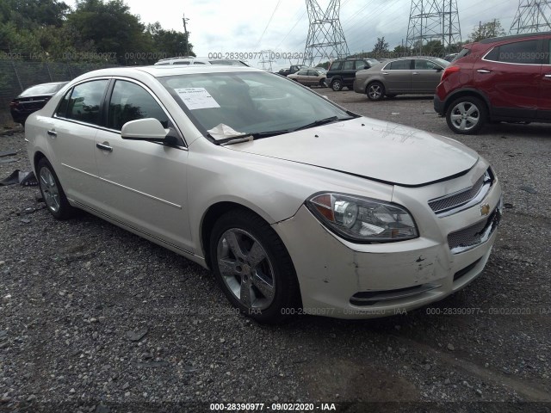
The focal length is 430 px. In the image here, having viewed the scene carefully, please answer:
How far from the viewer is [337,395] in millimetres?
2174

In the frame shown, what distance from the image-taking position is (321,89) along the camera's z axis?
26.1 metres

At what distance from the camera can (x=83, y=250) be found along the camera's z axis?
4.00 metres

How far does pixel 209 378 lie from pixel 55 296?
1609 mm

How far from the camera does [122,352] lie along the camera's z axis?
102 inches

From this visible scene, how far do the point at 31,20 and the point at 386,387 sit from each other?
6969 centimetres

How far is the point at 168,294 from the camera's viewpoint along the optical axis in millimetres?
3184

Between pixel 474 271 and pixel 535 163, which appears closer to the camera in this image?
pixel 474 271

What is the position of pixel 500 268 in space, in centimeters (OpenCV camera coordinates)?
(171, 47, 324)

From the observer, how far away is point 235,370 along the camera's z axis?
2.39 m

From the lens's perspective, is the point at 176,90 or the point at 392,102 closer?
the point at 176,90

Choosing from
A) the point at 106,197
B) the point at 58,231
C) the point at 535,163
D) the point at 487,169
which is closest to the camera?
the point at 487,169

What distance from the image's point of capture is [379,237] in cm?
217

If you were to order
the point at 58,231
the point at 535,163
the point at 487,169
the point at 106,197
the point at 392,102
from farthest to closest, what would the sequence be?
the point at 392,102
the point at 535,163
the point at 58,231
the point at 106,197
the point at 487,169

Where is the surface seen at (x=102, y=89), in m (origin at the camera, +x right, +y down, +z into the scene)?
(-1.53, -1.03, 3.77)

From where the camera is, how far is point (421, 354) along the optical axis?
7.91 feet

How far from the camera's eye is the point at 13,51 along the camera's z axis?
19406mm

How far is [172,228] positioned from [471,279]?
2005 millimetres

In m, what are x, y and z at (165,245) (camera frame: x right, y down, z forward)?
(-0.84, 0.30, 3.28)

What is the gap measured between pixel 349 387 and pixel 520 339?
3.59 ft

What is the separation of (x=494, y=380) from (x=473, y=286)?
0.92 m

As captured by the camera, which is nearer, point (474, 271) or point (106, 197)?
point (474, 271)

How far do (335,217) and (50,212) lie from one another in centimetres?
410
